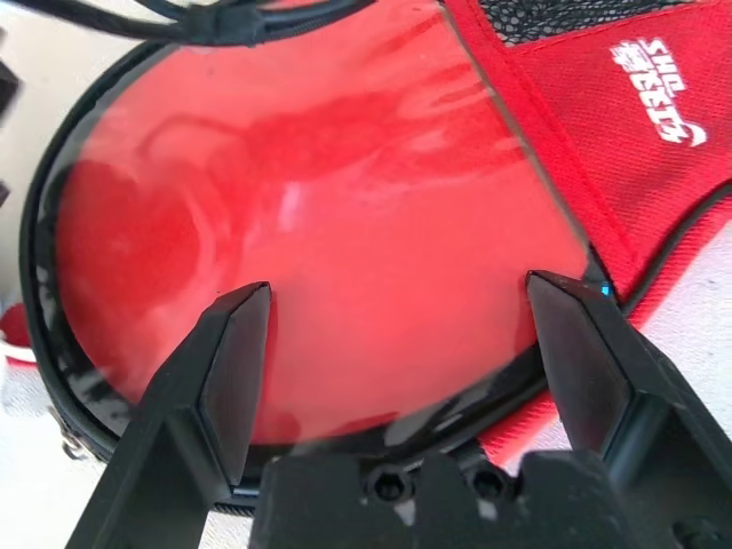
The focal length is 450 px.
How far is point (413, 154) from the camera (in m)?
0.152
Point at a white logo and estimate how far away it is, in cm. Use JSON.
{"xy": [649, 63], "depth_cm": 15.2}
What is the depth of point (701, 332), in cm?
13.8
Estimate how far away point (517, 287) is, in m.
0.133
